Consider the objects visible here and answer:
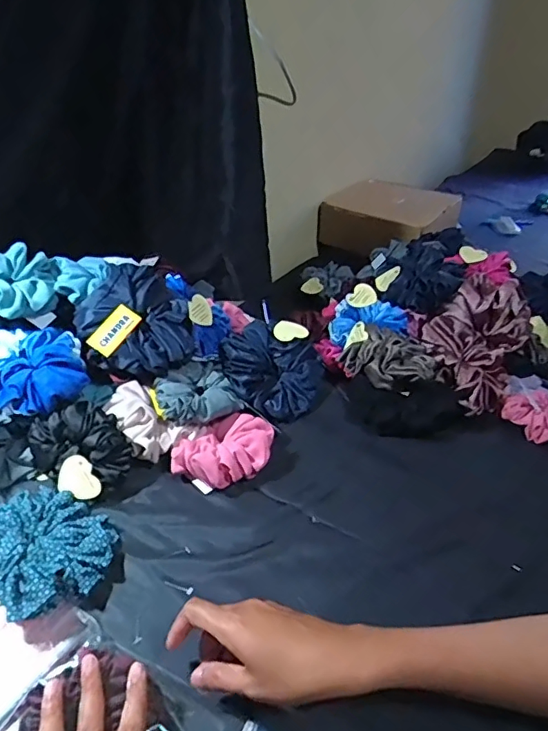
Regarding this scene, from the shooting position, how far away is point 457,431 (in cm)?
64.5

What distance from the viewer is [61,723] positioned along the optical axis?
36.4 centimetres

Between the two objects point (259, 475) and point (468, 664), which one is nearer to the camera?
point (468, 664)

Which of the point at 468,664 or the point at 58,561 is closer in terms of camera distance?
the point at 468,664

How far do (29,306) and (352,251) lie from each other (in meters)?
0.868

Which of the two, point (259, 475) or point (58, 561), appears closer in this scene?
point (58, 561)

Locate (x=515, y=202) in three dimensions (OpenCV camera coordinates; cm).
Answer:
(75.8, -51.1, 167.1)

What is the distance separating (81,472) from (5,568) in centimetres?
11.8

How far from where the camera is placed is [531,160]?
212.1 cm

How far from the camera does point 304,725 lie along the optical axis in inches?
15.42

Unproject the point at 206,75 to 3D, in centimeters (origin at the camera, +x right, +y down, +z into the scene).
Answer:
(-9.3, -39.9, 73.3)

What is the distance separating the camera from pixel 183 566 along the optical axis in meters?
0.505

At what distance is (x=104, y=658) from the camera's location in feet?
1.336

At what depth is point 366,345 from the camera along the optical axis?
68.8 cm

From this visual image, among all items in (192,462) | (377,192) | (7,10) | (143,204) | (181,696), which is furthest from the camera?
(377,192)

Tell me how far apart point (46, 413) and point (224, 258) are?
1.389 ft

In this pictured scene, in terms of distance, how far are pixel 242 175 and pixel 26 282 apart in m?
0.368

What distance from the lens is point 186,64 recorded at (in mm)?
730

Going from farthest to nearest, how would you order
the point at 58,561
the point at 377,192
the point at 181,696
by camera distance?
the point at 377,192 → the point at 58,561 → the point at 181,696

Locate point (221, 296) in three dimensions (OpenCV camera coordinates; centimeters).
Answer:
(-9.2, -12.1, 93.4)

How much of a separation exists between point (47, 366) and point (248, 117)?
44.7 centimetres

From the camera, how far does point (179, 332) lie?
2.053ft

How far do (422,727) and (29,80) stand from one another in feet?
2.776
